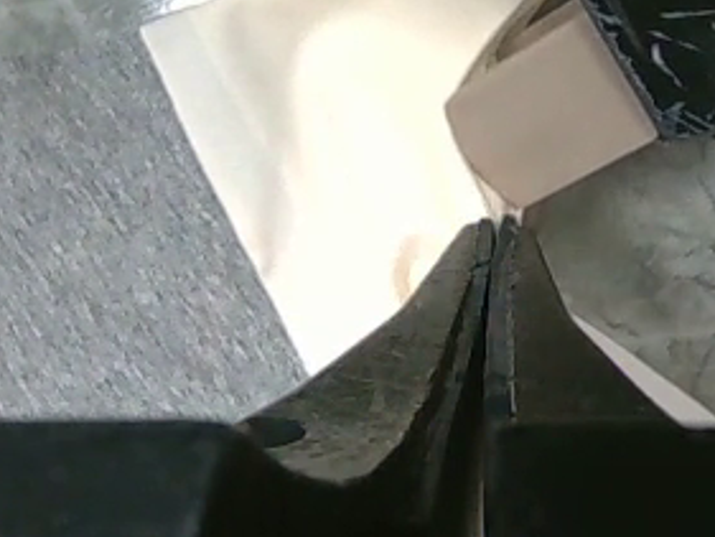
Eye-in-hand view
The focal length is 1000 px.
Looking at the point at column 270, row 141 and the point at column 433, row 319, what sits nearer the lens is the point at column 433, row 319.
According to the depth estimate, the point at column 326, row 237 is 18.1 cm from the camera.
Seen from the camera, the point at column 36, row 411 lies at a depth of 19.7 cm.
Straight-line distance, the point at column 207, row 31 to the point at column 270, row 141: 2.2 cm.
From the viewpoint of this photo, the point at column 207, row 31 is 17.4 cm away.
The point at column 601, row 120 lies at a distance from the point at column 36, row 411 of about 12.0 cm.
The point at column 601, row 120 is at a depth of 13.2 cm.
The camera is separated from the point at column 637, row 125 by 13.0 cm.
